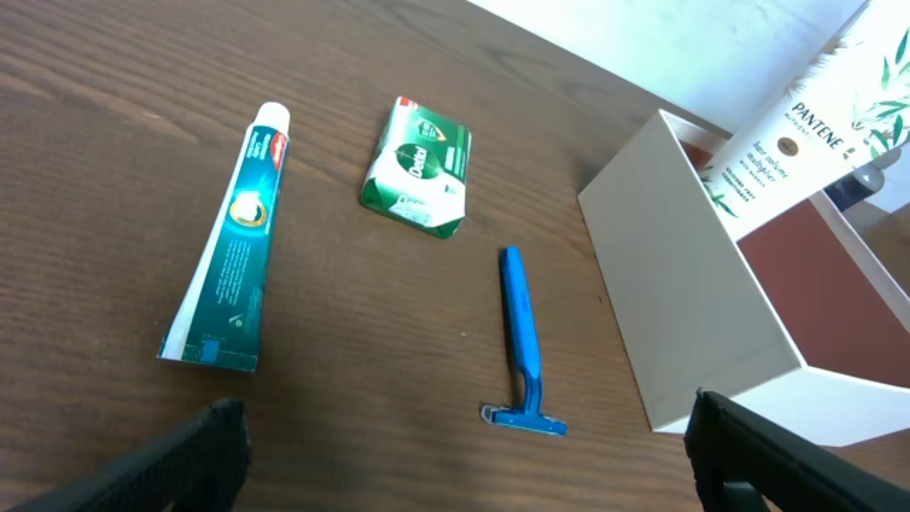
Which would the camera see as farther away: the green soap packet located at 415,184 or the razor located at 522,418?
the green soap packet
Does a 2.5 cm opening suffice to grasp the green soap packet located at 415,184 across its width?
no
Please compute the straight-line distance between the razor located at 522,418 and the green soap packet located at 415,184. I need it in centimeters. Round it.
approx. 13 cm
